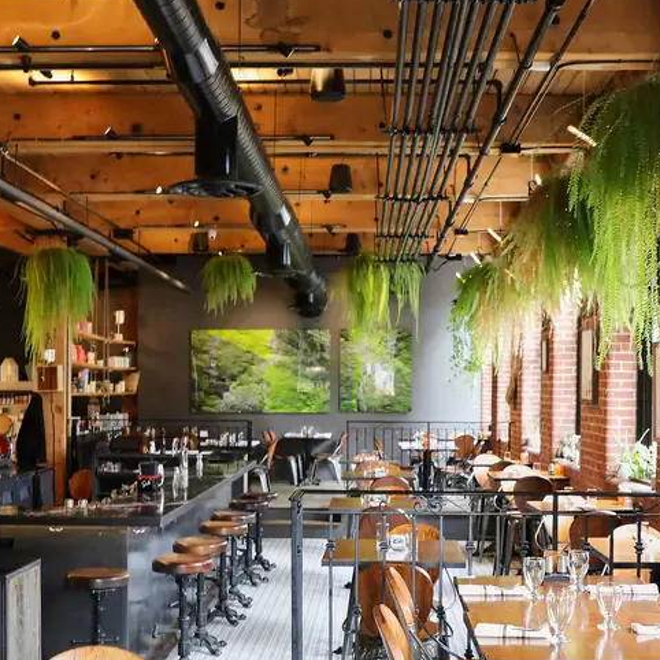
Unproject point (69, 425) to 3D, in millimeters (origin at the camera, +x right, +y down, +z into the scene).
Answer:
(-3033, 1111, 11630)

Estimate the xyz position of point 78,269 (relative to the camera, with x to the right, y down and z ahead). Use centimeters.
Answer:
(-232, -56, 932)

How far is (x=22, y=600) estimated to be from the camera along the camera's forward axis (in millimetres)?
4729

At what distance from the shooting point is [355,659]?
14.4 feet

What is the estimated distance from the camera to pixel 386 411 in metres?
15.6

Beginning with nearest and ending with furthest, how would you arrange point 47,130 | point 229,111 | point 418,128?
point 229,111 → point 418,128 → point 47,130

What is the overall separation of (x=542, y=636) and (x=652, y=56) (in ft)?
13.0

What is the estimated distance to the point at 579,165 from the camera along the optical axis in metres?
4.30

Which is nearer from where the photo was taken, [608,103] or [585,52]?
[608,103]

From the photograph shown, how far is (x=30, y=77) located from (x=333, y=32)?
96.0 inches

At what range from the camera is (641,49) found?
19.3 feet

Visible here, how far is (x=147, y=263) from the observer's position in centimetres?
1273

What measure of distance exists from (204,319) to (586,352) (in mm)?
8020

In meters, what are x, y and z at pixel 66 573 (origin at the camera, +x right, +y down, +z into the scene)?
(-1.52, 1.40, 5.71)

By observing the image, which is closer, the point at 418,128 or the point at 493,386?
the point at 418,128

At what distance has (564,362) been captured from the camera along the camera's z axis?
10.1 metres

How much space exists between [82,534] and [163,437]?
8.52m

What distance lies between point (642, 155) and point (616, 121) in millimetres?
172

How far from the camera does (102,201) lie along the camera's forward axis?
11.5 metres

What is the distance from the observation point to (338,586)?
835cm

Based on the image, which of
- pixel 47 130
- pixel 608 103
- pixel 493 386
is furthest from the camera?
pixel 493 386

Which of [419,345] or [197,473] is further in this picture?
[419,345]

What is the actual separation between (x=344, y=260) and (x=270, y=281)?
4.15 ft
